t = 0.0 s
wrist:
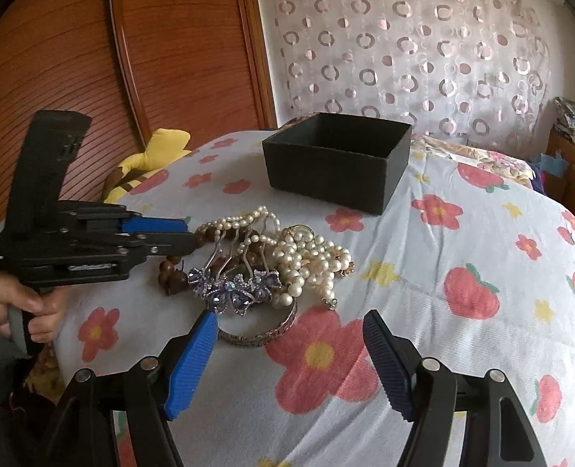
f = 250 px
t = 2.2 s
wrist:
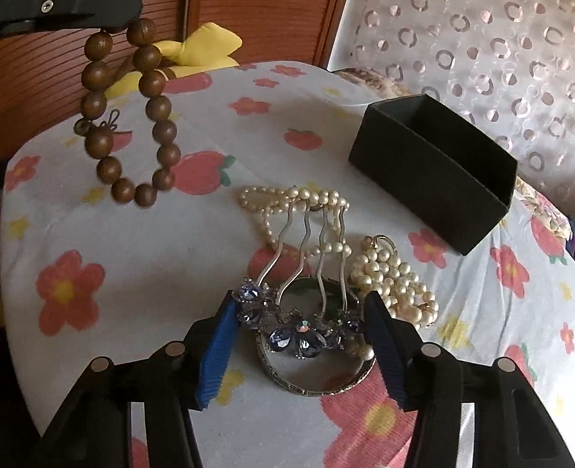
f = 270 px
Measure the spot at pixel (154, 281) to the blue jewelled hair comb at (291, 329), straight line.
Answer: 7.7 cm
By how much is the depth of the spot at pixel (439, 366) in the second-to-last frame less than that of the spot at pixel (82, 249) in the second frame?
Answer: 6.7 cm
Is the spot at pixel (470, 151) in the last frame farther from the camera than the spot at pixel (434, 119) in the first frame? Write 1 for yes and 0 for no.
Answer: 0
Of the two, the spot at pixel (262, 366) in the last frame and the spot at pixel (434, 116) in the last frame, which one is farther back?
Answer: The spot at pixel (434, 116) in the last frame
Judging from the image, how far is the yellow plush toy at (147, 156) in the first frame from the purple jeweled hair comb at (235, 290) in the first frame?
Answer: 65.0 cm
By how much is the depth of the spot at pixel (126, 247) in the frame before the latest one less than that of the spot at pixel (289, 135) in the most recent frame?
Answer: 9.7 cm
